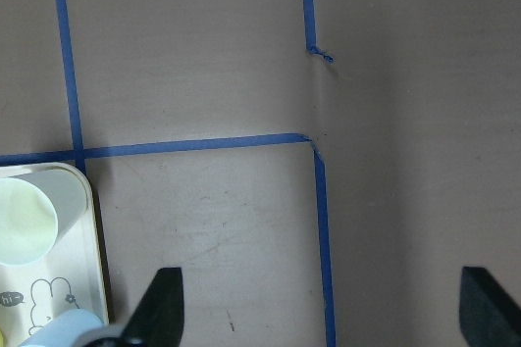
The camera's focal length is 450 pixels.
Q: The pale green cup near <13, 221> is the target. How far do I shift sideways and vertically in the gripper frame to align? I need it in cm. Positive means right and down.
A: -27.8, 7.5
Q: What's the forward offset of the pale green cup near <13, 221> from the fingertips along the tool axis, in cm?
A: 26.2
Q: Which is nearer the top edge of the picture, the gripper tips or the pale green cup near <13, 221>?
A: the pale green cup near <13, 221>
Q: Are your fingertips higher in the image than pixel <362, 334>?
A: yes
